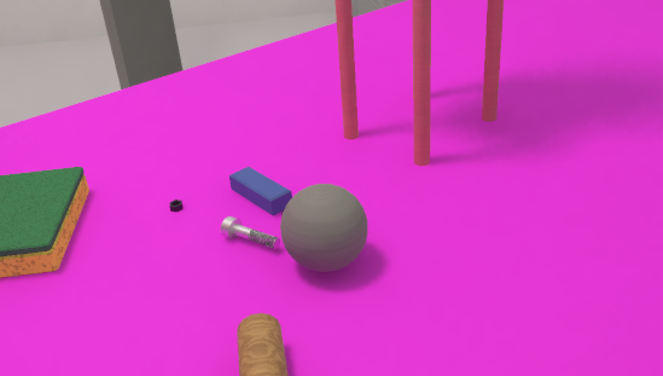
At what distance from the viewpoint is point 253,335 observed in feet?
1.17

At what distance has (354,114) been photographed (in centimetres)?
58.4

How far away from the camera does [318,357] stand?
1.227ft

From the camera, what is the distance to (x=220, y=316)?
408mm

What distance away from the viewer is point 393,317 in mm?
397

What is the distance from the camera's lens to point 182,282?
438 mm

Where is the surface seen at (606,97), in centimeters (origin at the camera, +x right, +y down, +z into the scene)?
(26.2, -8.6, 63.4)

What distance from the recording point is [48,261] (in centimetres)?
45.1

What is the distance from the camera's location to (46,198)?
1.624 ft

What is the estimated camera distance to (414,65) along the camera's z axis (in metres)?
0.51
